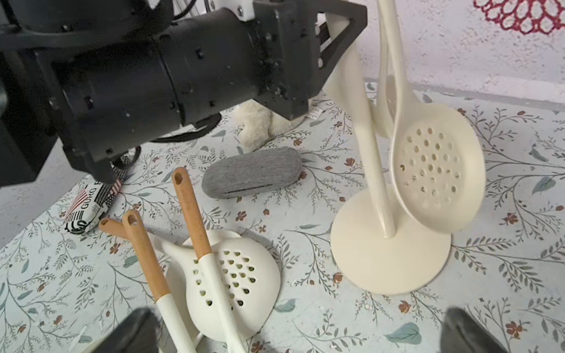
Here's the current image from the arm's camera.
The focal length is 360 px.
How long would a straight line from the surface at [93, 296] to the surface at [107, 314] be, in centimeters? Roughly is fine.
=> 5 cm
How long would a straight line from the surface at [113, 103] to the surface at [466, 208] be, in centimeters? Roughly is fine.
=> 27 cm
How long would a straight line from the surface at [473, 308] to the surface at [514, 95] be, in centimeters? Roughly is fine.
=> 34 cm
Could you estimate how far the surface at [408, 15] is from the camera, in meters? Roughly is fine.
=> 0.56 m
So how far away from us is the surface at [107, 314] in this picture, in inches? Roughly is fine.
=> 20 in
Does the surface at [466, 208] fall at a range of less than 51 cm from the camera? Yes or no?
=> yes
